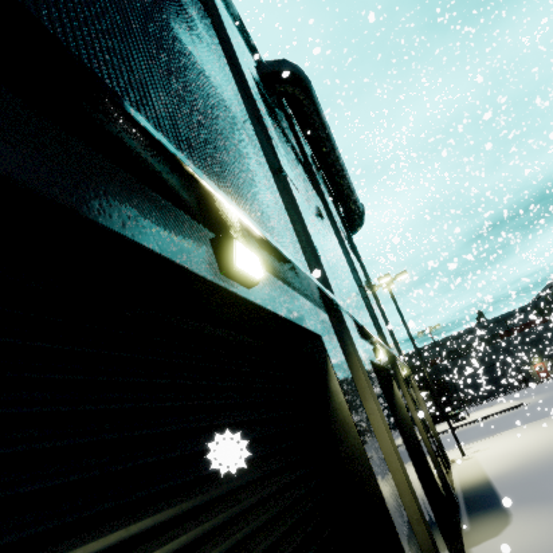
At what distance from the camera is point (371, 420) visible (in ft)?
18.7

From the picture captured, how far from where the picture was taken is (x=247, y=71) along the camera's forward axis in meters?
8.71

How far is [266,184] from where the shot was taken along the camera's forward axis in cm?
637

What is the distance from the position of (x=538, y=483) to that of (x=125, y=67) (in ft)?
44.9

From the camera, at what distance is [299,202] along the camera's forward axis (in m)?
7.43

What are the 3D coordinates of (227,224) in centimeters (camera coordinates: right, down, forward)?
(-35, -36, 318)

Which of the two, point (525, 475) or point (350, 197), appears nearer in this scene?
point (525, 475)

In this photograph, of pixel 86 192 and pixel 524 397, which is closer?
pixel 86 192

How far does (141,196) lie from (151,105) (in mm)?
1155

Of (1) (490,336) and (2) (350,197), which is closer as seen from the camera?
(2) (350,197)

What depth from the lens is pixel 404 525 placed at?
4.83 meters

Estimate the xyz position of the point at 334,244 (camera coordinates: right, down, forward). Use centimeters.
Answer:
(181, -91, 1326)

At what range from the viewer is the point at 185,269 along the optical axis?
250 centimetres

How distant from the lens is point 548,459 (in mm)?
13440

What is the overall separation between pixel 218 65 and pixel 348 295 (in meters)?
5.63

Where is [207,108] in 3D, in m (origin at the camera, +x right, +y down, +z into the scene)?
(-0.74, -1.80, 4.96)

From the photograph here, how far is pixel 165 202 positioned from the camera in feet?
8.79

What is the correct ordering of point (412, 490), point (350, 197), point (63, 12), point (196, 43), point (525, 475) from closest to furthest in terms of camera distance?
point (63, 12), point (412, 490), point (196, 43), point (525, 475), point (350, 197)

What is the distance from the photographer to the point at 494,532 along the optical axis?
8861 mm

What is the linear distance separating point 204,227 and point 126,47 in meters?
1.42

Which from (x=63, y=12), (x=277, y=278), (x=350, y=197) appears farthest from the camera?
(x=350, y=197)

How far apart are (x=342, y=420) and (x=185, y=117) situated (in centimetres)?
355

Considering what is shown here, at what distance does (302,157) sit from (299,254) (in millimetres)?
10867
